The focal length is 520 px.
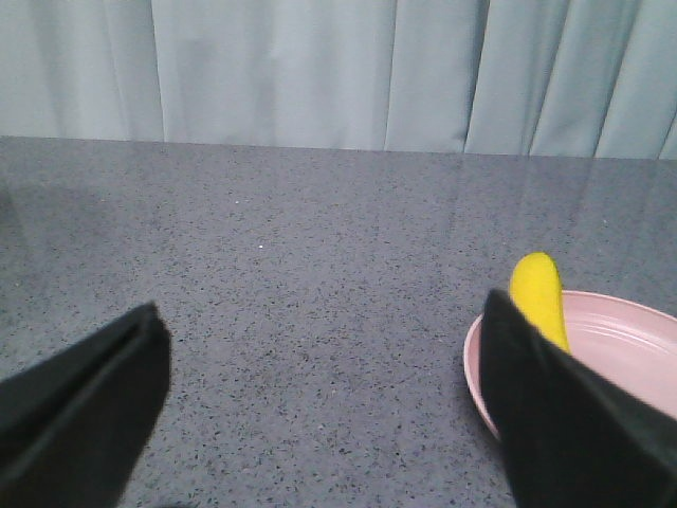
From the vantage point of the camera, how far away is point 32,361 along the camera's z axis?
368 mm

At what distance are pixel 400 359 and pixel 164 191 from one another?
1.213 feet

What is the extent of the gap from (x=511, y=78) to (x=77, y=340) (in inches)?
23.65

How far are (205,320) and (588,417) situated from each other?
36.9cm

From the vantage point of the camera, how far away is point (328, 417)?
0.334m

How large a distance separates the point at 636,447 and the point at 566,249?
0.500m

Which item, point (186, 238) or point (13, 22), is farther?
point (13, 22)

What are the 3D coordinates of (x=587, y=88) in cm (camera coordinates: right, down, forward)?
(34.2, -19.6, 72.1)

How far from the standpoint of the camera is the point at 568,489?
0.080 metres

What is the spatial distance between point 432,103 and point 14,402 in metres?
0.704

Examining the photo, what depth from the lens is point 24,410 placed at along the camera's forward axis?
0.221 feet

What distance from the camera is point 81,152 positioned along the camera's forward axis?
709 millimetres

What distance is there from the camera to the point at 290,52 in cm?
69.4

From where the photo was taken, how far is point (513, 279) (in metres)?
0.388

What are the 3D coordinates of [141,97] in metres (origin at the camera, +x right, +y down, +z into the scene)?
(-0.275, -0.184, 0.725)

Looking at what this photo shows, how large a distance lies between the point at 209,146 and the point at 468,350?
0.519m

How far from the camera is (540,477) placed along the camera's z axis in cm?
8.8

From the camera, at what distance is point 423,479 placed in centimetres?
29.8

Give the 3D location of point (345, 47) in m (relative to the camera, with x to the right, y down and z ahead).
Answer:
(0.008, -0.243, 0.690)

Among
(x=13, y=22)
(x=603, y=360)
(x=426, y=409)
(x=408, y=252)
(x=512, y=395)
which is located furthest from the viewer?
(x=13, y=22)

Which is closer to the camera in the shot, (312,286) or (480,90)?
(312,286)

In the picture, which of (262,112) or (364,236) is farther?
(262,112)

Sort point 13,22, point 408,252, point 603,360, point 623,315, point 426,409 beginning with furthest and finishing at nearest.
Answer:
point 13,22, point 408,252, point 623,315, point 603,360, point 426,409
